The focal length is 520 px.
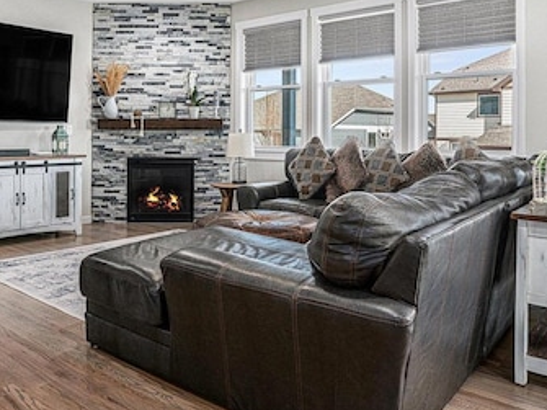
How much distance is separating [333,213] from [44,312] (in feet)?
7.17

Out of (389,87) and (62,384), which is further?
(389,87)

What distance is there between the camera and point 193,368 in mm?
2215

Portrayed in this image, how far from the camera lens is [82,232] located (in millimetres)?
5764

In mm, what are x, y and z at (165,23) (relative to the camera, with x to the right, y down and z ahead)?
(-1362, -2290, 6325)

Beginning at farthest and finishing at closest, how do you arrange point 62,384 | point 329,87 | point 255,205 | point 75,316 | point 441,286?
point 329,87
point 255,205
point 75,316
point 62,384
point 441,286

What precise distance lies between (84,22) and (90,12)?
163 mm

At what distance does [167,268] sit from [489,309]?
1537 mm

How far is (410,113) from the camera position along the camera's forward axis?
540 cm

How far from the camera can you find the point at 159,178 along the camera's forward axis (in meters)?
6.52

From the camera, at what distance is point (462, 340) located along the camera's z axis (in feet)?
7.69

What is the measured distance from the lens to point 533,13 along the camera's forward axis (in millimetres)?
4660

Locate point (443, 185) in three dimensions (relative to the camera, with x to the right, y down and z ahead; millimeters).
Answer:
(692, -91, 2329)

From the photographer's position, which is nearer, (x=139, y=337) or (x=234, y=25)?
(x=139, y=337)

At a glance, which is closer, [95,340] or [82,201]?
[95,340]

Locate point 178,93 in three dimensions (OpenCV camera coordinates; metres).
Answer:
(-1.21, -1.42, 6.48)

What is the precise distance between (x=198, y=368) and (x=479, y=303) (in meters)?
1.24

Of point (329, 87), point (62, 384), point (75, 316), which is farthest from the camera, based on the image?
point (329, 87)

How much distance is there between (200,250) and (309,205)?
9.10 ft

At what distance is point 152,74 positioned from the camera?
6.35m

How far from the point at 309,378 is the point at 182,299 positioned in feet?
1.94

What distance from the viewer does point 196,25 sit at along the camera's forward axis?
6.41m

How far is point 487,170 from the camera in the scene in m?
2.63
